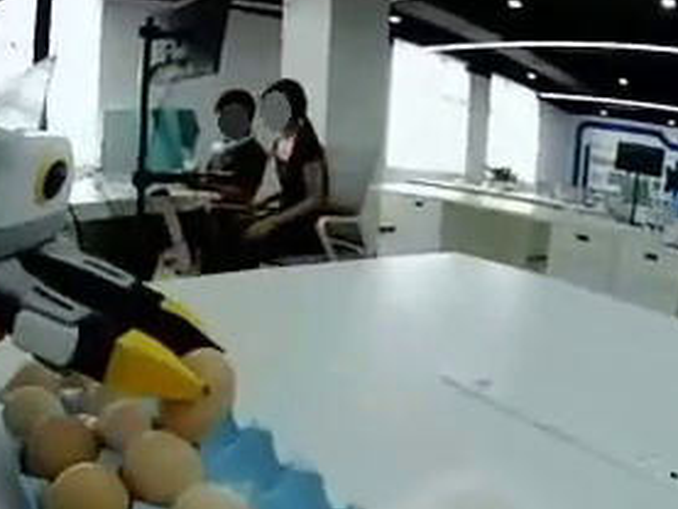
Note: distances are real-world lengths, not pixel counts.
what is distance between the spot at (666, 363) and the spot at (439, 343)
0.326 metres

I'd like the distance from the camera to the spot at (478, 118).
6.239 metres

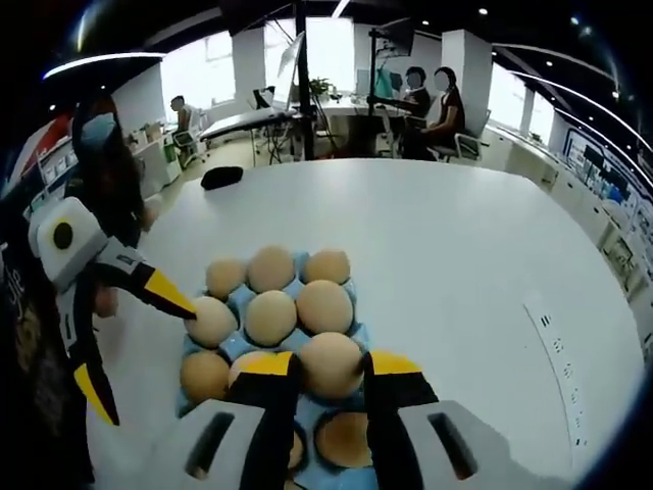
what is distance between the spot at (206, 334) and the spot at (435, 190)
0.437 metres

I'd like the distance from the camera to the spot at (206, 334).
0.132 metres

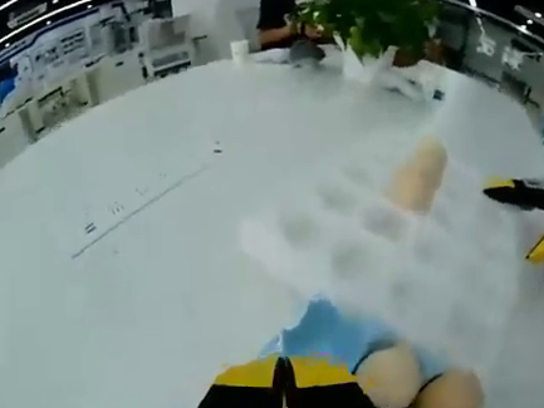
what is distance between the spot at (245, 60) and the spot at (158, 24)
2.053 metres

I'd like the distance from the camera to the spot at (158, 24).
2.066 metres

